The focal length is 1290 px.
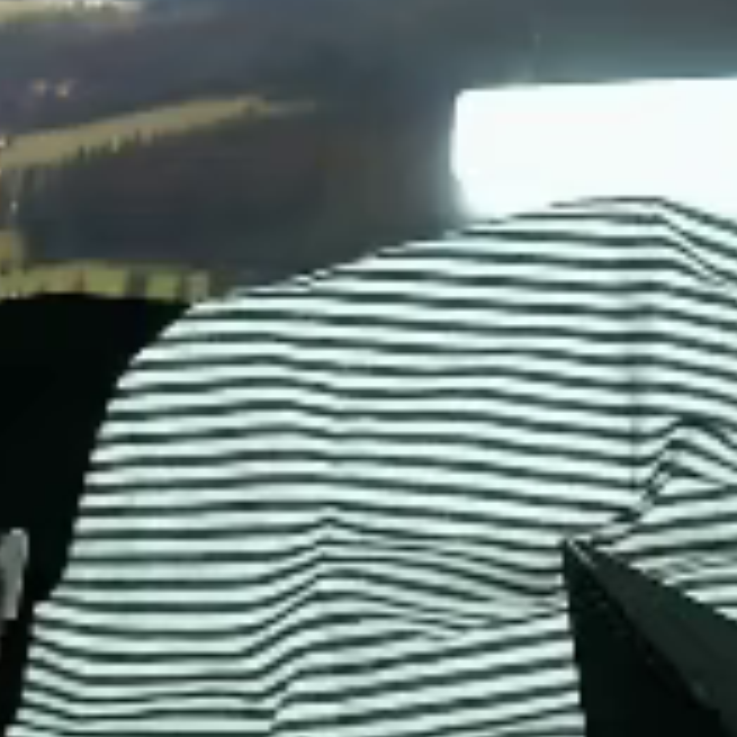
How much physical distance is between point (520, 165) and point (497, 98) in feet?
0.10

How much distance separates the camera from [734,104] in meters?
0.50

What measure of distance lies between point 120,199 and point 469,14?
0.539 feet

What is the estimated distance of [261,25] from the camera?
549 mm

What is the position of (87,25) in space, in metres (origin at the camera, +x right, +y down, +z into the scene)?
(-0.125, -0.153, 0.572)

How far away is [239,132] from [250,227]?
0.142 ft

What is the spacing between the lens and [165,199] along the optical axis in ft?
1.79

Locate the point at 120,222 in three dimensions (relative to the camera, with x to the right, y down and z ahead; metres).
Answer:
(-0.106, -0.063, 0.549)

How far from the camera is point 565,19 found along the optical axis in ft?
1.71

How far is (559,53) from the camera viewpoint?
0.52 m

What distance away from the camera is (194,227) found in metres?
0.54

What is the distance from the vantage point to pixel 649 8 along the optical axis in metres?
0.51

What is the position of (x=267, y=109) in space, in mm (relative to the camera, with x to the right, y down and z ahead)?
(-42, -108, 541)

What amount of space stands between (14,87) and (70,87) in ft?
0.09

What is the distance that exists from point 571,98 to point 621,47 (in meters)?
0.03

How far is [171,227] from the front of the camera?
1.776 feet

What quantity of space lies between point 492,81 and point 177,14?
143mm

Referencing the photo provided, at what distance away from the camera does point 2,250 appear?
22.11 inches
